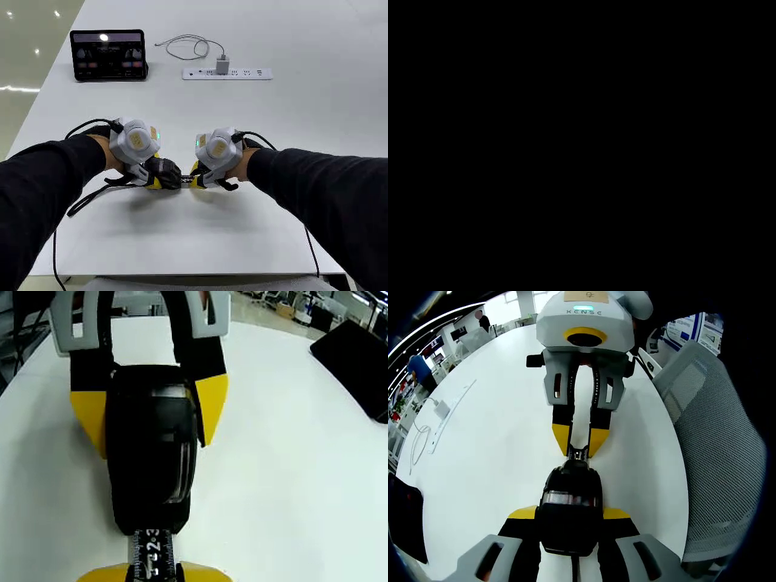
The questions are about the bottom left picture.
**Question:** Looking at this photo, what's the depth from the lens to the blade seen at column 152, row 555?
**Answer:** The blade seen at column 152, row 555 sits about 11.2 centimetres away.

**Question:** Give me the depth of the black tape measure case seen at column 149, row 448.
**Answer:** Approximately 9.3 centimetres.

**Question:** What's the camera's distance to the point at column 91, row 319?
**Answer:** I'd estimate 9.5 centimetres.

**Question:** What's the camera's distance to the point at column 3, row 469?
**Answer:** Maybe 14.1 centimetres.

